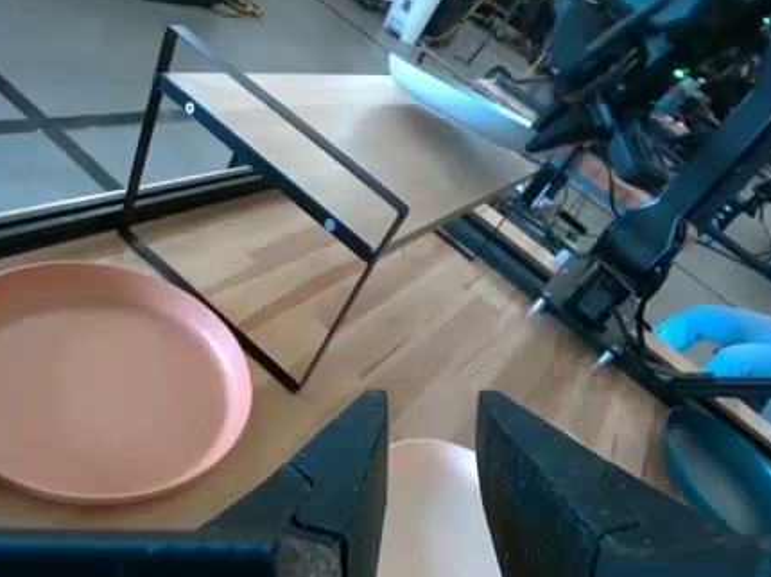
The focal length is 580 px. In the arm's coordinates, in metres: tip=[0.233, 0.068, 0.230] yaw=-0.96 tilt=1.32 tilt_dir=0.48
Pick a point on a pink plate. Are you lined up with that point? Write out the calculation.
Pink plate: pixel (86, 377)
Going straight down, the gripper lands: below the picture
Error right in the picture ≈ -0.103 m
Error up in the picture ≈ 0.197 m
Picture right, in the arm's axes = (cos(yaw), sin(yaw)) = (cos(-0.96), sin(-0.96)) = (0.574, -0.819)
Picture up, in the arm's axes = (-sin(yaw), cos(yaw)) = (0.819, 0.574)
Move = error right · picture right + error up · picture up = -0.103 · (0.574, -0.819) + 0.197 · (0.819, 0.574) = (0.102, 0.197) m
New position = tip + move = (0.233, 0.068) + (0.102, 0.197) = (0.335, 0.265) m
Length of the move = √(0.102² + 0.197²) = 0.222 m
Lined up (within 0.02 m)? 0.222 ≥ 0.02, so no
